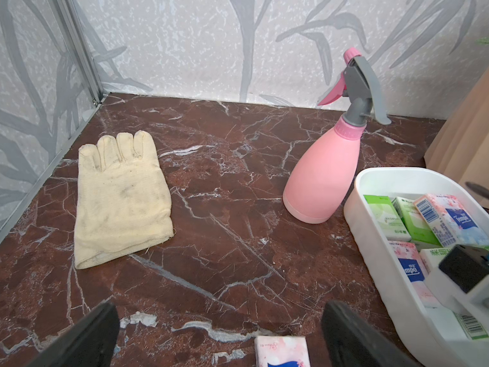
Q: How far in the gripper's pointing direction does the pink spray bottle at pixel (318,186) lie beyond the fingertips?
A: About 20 cm
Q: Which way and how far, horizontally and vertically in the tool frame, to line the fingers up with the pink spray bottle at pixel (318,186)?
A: Right: 13 cm, down: 4 cm
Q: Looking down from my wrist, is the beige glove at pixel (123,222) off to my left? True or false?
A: True
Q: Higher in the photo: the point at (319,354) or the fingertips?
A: The fingertips
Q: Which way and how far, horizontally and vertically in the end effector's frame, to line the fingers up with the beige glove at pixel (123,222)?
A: Left: 14 cm, down: 10 cm
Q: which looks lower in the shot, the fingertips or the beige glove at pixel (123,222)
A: The fingertips
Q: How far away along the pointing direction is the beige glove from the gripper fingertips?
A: About 20 cm
